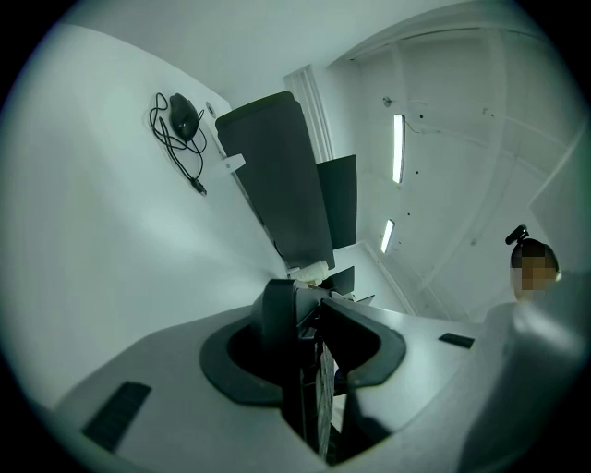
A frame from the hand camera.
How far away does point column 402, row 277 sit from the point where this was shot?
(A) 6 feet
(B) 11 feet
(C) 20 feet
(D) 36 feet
(B)
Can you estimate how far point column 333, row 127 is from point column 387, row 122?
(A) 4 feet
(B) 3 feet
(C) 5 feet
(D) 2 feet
(A)
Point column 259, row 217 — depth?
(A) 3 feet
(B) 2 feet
(B)
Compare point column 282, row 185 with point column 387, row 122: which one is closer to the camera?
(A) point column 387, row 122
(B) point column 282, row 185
(B)
